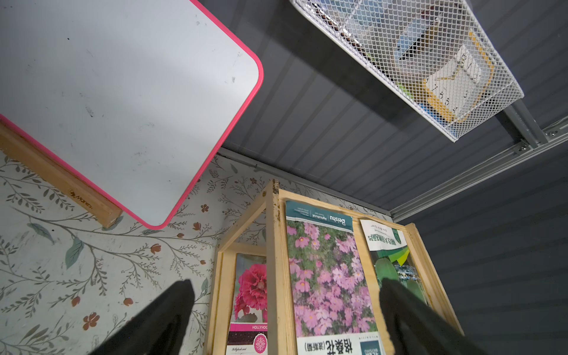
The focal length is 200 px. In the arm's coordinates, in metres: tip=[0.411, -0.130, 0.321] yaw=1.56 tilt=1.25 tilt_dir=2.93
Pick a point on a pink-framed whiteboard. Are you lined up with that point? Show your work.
Pink-framed whiteboard: pixel (131, 83)
Spot straight below the gripper: (175, 341)
Error right in the picture ~ -0.161 m
Error up in the picture ~ 0.227 m
Picture right, in the arm's axes = (cos(yaw), sin(yaw)) = (cos(1.56), sin(1.56)) = (0.011, 1.000)
Picture up, in the arm's axes = (-sin(yaw), cos(yaw)) = (-1.000, 0.011)
Move = error right * picture right + error up * picture up = -0.161 * (0.011, 1.000) + 0.227 * (-1.000, 0.011) = (-0.229, -0.159) m
New position = tip + move = (0.411, -0.130) + (-0.229, -0.159) = (0.182, -0.289) m
Length of the move = sqrt((-0.229)**2 + (-0.159)**2) = 0.279 m
Lined up (within 0.02 m)? 0.279 >= 0.02, so no
